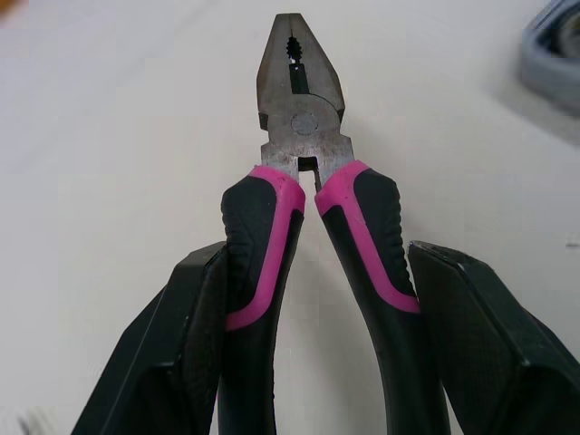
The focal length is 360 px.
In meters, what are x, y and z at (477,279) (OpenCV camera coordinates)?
(0.037, 0.013, 0.072)

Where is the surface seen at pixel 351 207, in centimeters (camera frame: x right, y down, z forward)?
(1.4, -0.2, 8.4)

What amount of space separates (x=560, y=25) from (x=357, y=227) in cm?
14.9

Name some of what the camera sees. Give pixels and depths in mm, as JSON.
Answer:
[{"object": "pliers", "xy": [298, 136], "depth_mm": 104}]

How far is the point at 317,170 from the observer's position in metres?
0.102

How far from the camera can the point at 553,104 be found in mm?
155

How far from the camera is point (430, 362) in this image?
0.262 ft

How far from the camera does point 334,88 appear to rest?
4.35 inches

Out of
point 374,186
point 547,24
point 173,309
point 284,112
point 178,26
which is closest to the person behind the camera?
point 173,309

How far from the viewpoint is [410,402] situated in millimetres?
78

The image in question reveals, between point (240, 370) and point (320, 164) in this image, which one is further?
point (320, 164)

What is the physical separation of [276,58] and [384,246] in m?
0.073

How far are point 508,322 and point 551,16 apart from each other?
0.162 meters

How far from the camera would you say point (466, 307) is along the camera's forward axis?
0.071 meters

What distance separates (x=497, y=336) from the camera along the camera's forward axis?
60 millimetres

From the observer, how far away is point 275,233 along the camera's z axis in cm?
8.9

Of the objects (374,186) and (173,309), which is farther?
(374,186)

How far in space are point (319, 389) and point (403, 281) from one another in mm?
74
